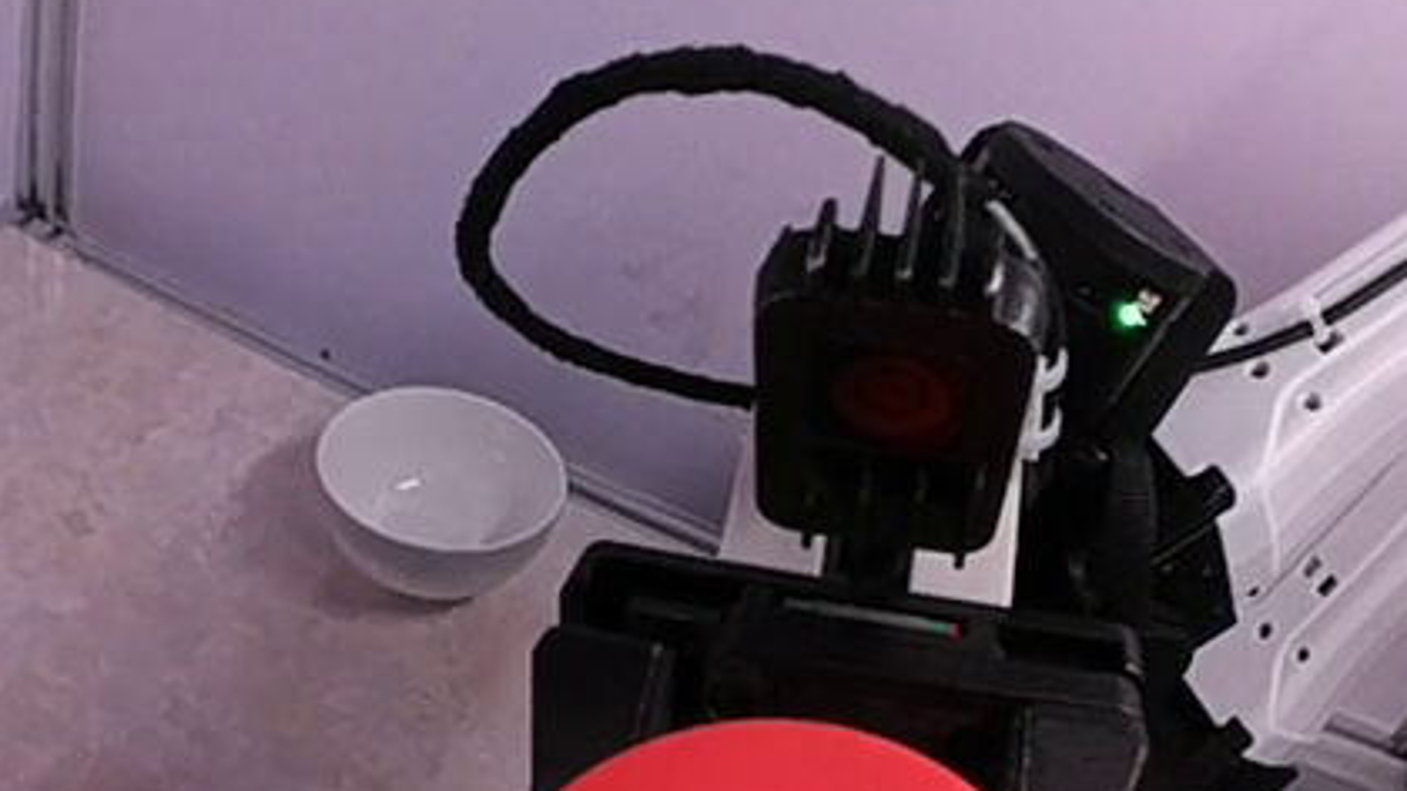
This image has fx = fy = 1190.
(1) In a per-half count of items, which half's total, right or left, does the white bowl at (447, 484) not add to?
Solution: Right
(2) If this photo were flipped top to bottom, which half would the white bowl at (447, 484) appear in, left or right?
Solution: Left
